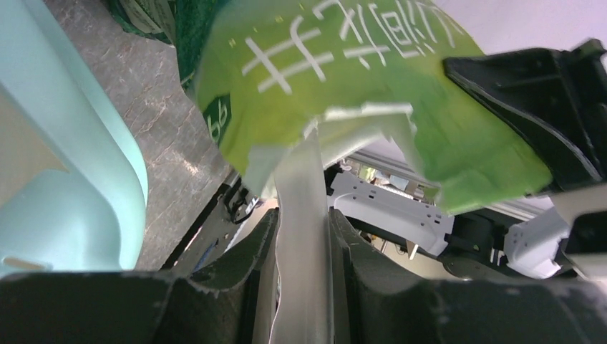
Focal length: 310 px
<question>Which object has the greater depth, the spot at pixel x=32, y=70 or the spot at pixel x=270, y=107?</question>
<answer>spot at pixel x=270, y=107</answer>
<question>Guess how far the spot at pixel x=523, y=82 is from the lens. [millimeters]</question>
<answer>217</answer>
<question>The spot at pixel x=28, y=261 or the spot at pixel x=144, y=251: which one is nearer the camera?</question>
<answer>spot at pixel x=28, y=261</answer>
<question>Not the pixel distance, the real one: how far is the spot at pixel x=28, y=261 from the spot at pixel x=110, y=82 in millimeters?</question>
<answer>167</answer>
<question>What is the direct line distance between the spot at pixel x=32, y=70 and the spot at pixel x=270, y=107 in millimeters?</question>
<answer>82</answer>
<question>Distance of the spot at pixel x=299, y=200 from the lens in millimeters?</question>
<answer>126</answer>
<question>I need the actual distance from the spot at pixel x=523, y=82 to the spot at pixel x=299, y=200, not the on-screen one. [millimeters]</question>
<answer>196</answer>
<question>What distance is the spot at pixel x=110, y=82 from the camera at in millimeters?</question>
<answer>256</answer>
